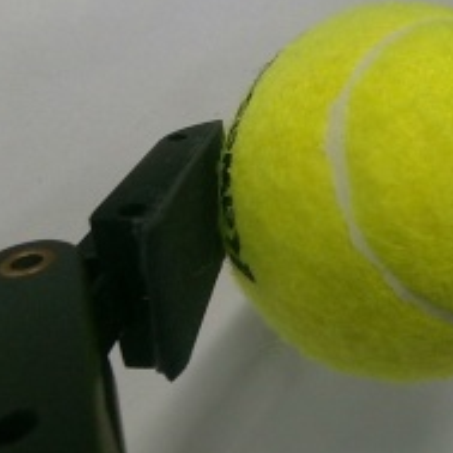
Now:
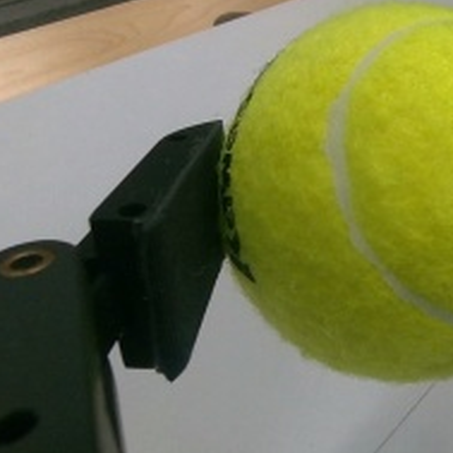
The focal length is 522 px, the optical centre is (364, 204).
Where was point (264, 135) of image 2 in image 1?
moved
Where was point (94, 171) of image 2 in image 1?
out of view
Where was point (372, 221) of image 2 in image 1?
moved
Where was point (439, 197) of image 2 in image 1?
moved
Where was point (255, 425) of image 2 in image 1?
out of view
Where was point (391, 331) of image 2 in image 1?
moved
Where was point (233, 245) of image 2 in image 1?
on the gripper
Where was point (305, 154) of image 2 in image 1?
moved
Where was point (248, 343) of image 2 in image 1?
out of view
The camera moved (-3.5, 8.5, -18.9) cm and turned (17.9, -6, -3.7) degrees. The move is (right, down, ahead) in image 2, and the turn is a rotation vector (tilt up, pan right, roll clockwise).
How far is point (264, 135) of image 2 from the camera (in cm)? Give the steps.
In image 1: it moved, so can't triangulate
Estimated depth ≈ 8.5 cm
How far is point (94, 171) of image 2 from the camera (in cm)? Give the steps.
In image 1: out of view, so can't triangulate
Estimated depth ≈ 29.3 cm
